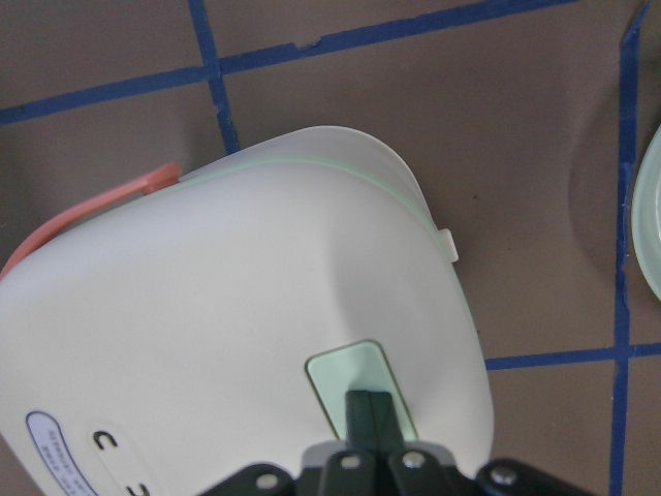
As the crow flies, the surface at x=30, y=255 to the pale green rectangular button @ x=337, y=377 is 0.116 m.
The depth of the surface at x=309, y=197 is 0.143 m.
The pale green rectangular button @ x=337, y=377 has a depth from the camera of 0.150 m.
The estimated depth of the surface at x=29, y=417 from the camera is 0.169 m.
